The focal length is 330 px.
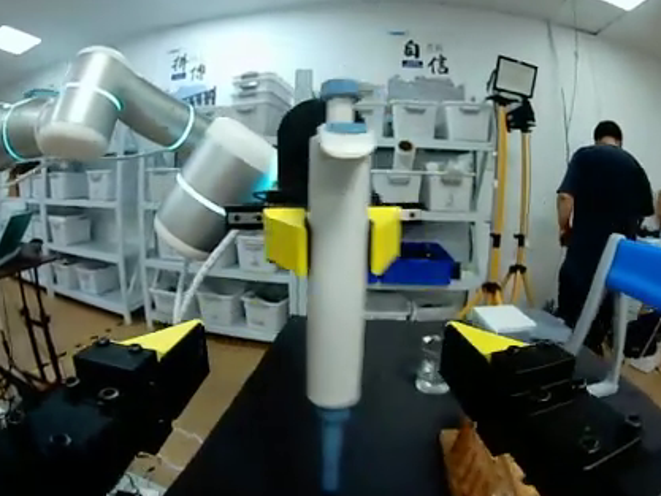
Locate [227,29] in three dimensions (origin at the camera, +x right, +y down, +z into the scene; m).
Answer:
(-0.896, -1.856, 2.330)

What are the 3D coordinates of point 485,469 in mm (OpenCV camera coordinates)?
(157, 233, 261)

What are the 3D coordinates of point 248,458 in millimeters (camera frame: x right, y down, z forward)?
(-98, 263, 344)

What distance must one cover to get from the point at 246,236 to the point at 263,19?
1844mm

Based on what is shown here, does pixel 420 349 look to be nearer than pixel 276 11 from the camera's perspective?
Yes

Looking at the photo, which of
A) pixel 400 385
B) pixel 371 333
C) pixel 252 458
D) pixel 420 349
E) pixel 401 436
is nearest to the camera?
pixel 252 458

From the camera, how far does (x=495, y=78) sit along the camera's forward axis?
1.450m

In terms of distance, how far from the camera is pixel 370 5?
2.145 meters

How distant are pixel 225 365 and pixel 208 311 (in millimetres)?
442

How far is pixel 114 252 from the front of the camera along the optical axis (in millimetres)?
2328

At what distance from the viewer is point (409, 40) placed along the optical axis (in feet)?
7.090

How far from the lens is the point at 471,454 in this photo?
0.293 m

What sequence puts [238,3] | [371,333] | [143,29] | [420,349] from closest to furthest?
[420,349]
[371,333]
[238,3]
[143,29]

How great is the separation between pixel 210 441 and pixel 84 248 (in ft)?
9.219

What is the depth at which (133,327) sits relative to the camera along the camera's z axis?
2.228 metres

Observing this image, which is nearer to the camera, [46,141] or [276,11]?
[46,141]

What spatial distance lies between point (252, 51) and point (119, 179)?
1.475m

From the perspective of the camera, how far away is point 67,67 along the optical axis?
8.799ft

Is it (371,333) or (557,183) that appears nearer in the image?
(371,333)

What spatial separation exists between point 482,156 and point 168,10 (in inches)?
112.07

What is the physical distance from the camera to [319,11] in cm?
221.0

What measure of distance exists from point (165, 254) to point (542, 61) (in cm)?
336.0

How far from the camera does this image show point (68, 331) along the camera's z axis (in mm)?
1919
